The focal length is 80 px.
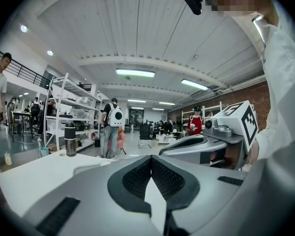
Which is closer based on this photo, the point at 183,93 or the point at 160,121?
the point at 183,93

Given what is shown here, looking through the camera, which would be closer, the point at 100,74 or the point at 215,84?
the point at 215,84

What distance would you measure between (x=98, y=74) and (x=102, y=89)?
4.905 ft

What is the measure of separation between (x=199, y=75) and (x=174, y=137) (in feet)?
10.146

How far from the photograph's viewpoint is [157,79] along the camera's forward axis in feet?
9.888

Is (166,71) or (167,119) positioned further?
(167,119)

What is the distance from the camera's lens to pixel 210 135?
124 mm

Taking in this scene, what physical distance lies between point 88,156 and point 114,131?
137.9cm

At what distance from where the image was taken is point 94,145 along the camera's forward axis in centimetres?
258.6

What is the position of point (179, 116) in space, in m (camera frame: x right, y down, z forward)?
(2.333, -0.090, 5.216)

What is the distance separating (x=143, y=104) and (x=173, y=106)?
2.153 m

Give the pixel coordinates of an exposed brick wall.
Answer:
(244, 96)

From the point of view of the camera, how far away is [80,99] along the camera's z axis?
1957 millimetres

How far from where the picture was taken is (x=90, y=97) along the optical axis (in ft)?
7.395

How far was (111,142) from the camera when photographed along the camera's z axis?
5.962 ft

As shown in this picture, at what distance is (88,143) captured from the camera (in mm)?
2259

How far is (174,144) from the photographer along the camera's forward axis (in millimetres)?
135

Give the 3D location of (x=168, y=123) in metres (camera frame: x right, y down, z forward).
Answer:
(1.437, 0.359, 5.006)
